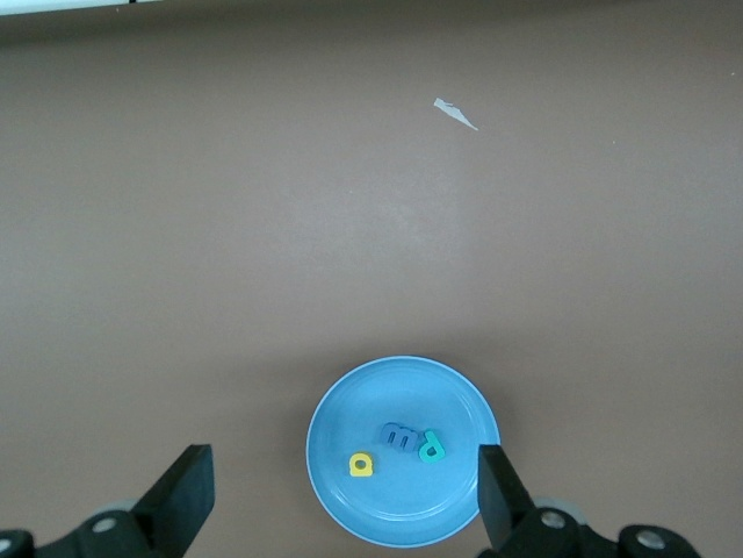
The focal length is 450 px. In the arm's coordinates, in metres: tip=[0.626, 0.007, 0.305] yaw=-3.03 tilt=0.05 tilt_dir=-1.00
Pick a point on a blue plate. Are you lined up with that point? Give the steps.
Blue plate: at (416, 499)
Spot straight below the gripper: (372, 329)
Offset right in the picture ~ 0.043 m
Offset up in the picture ~ -0.180 m
Picture right, in the arm's axes = (cos(yaw), sin(yaw)) = (cos(-3.03), sin(-3.03)) = (-0.994, -0.111)
Picture up, in the arm's axes = (-sin(yaw), cos(yaw)) = (0.111, -0.994)
Move = offset right * picture right + offset up * picture up = 0.043 * (-0.994, -0.111) + (-0.180) * (0.111, -0.994) = (-0.063, 0.174) m
Goal = tip + move = (0.626, 0.007) + (-0.063, 0.174) = (0.563, 0.181) m
Distance to move = sqrt((-0.063)**2 + 0.174**2) = 0.185 m
Lined up (within 0.02 m)? 0.185 >= 0.02, so no
